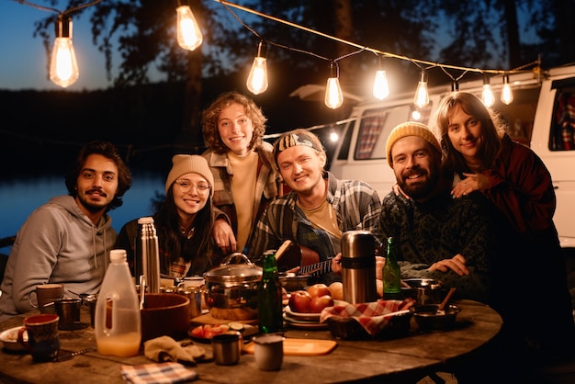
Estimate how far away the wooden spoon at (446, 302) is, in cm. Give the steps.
Edges: (452, 287), (439, 314)
Actual size parallel to the image plane ≈ 13.7 cm
Size in the image = √((452 - 439)² + (314 - 287)²) = 30 px
Focal length ≈ 610 px
Depth = focal length · actual size / size in the image = 610 · 13.7 / 30 = 278.6 cm
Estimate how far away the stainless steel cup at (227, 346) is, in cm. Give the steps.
Edges: (227, 332), (227, 365)
Actual size parallel to the image plane ≈ 12.3 cm
Size in the image = 365 - 332 = 33 px
Depth = focal length · actual size / size in the image = 610 · 12.3 / 33 = 227.4 cm
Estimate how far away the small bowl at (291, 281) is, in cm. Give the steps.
Edges: (278, 278), (309, 278)
Actual size parallel to the image plane ≈ 16.8 cm
Size in the image = 309 - 278 = 31 px
Depth = focal length · actual size / size in the image = 610 · 16.8 / 31 = 330.6 cm
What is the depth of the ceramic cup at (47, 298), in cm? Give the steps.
Edges: (50, 283), (50, 311)
Actual size parallel to the image plane ≈ 14.0 cm
Size in the image = 311 - 283 = 28 px
Depth = focal length · actual size / size in the image = 610 · 14.0 / 28 = 305.0 cm
